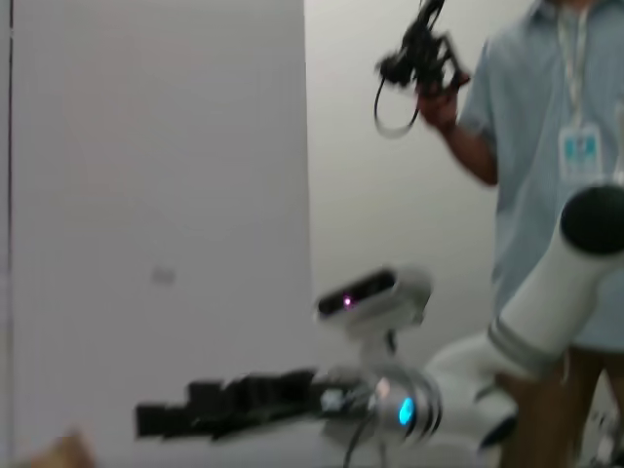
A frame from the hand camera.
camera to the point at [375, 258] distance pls 190.4 centimeters.
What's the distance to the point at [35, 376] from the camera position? It's roughly 78.0 centimeters from the lens.
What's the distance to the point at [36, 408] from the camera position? The point at [36, 408] sits about 77.9 centimeters away.
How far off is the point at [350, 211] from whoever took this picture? Close to 190.4 centimeters.
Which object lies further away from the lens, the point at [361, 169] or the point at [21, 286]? The point at [361, 169] sits farther back.
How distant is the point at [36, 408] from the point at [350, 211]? I get 126.6 centimeters.
